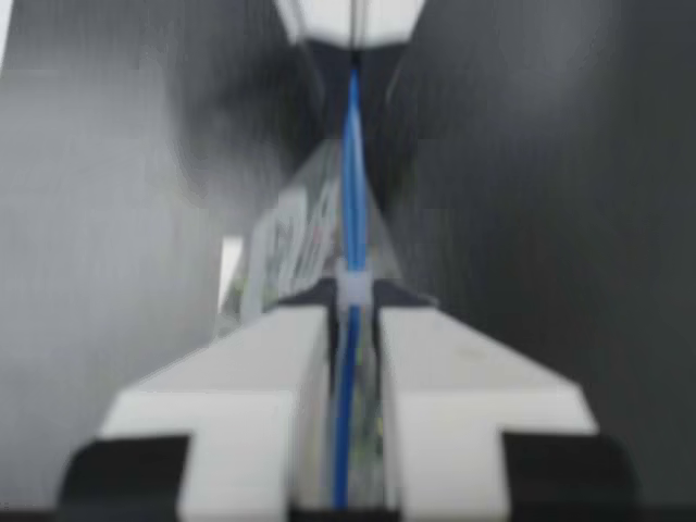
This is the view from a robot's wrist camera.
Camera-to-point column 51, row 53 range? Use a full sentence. The distance between the lens and point column 51, row 53 is 28.5 centimeters.
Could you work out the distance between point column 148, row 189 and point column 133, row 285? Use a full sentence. The segment joining point column 148, row 189 and point column 133, row 285 has a length of 3.9 centimeters.
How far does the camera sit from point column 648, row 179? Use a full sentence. Point column 648, row 179 lies at roughly 31.1 centimeters from the camera.
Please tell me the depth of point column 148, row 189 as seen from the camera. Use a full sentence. Seen from the camera, point column 148, row 189 lies at a depth of 27.9 centimeters.
